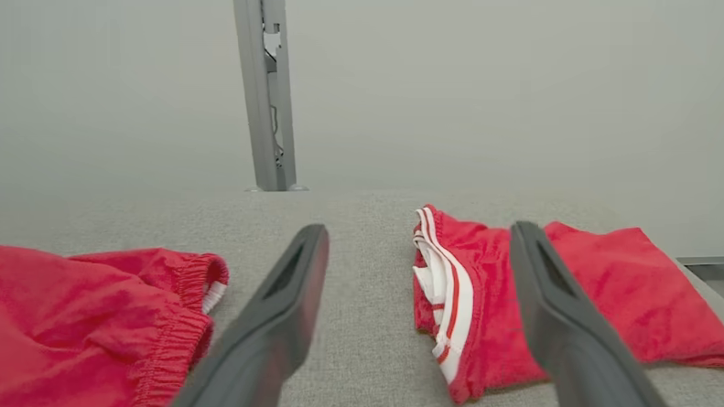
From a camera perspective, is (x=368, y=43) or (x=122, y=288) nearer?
(x=122, y=288)

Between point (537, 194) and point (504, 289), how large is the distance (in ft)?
0.83

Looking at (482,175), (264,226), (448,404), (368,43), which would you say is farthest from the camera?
(482,175)

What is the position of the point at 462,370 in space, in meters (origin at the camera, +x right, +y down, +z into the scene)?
(0.052, 0.087, 0.231)

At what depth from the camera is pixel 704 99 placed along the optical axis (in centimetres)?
74.0

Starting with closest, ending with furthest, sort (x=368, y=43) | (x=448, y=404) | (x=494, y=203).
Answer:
(x=448, y=404)
(x=494, y=203)
(x=368, y=43)

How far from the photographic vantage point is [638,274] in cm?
29.9

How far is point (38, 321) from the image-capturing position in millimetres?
250

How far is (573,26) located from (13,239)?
2.495 ft

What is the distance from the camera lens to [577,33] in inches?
27.40

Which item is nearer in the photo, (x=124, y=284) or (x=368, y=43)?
(x=124, y=284)

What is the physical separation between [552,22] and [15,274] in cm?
73.2

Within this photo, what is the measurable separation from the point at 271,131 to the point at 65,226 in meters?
0.40

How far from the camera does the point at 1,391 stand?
0.20m

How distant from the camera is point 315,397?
245 millimetres

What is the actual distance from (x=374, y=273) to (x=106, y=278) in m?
0.17

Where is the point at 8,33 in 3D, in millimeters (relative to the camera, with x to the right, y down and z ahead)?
(-507, -245, 686)

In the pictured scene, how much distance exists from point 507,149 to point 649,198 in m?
0.32

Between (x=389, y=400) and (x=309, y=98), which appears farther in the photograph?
(x=309, y=98)

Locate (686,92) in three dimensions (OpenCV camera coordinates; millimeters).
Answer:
(579, -198, 736)

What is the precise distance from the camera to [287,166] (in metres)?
0.80

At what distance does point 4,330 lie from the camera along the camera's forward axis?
0.769 ft

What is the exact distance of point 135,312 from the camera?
23.7cm
